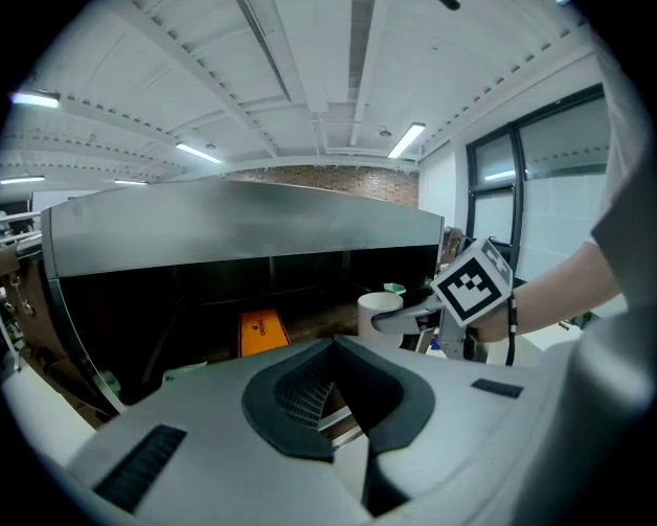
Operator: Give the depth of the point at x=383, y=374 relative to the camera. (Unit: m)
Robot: 0.063 metres
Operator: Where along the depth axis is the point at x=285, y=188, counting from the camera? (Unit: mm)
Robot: 152 millimetres
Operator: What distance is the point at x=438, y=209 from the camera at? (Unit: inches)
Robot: 105.6 inches
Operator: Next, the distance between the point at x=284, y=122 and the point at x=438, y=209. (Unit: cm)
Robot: 334.7 centimetres
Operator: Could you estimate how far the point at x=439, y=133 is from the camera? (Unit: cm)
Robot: 209.5 centimetres
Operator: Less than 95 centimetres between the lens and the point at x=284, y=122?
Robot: no
